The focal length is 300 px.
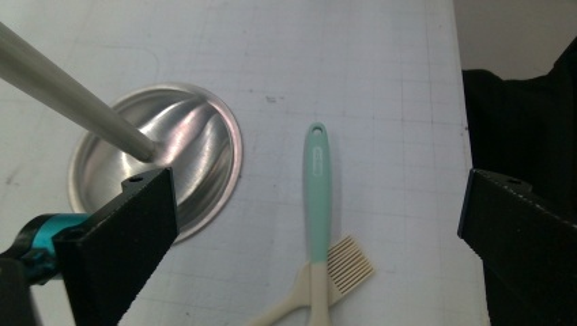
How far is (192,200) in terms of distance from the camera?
0.738 feet

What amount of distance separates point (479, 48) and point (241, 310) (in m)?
1.18

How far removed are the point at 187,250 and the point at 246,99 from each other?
133 millimetres

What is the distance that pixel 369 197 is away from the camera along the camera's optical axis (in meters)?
0.22

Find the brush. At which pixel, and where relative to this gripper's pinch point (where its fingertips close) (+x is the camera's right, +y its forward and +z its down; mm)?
[317, 197], offset (11, 100, 19)

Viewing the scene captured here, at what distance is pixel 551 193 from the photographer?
0.982ft

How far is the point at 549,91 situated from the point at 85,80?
1.615ft

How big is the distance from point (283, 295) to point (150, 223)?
0.481ft

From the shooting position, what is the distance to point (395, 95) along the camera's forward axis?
0.25 m

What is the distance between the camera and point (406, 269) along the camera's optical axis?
201 mm

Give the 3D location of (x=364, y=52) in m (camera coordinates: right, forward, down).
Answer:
(0.070, 0.268, -0.100)

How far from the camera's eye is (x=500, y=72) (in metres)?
0.97

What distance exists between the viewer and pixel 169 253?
217mm

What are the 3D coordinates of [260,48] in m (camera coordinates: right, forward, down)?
(-0.025, 0.278, -0.108)

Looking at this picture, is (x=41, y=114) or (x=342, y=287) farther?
(x=41, y=114)

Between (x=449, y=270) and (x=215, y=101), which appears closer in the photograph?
(x=449, y=270)

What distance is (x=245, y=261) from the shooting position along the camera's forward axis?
8.30 inches

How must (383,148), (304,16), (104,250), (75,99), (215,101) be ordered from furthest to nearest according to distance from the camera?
(304,16) → (215,101) → (383,148) → (75,99) → (104,250)
